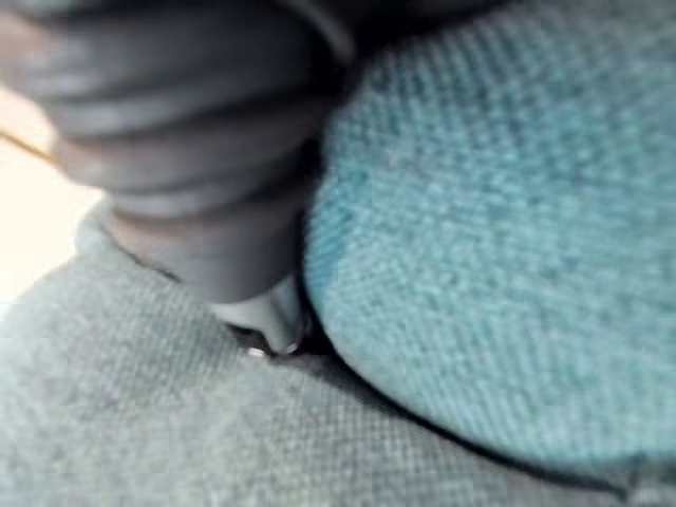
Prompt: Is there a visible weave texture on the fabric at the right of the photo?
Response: Yes, the fabric on the right has a visible weave texture.

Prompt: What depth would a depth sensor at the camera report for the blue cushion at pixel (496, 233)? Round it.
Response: It's roughly 0.05 m from the lens.

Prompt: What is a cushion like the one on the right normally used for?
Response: It is normally used for sitting or leaning on comfortably.

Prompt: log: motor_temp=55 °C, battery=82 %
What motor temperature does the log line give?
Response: 55 °C

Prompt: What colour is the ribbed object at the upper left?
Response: The ribbed object is mostly dark grey.

